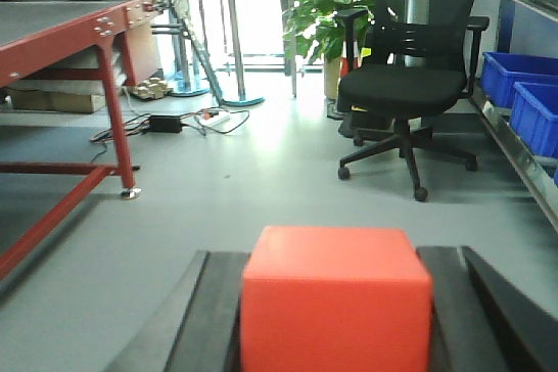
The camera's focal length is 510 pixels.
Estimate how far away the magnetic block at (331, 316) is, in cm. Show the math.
Real span ≈ 3.1 cm
Edges: (241, 316), (430, 316)
Span in pixels = 430 − 241 = 189 px
Distance = focal length × real span / span in pixels = 510 × 3.1 / 189 = 8.4 cm
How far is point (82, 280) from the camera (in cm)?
164.1
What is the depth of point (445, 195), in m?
2.08
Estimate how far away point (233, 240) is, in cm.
181.5
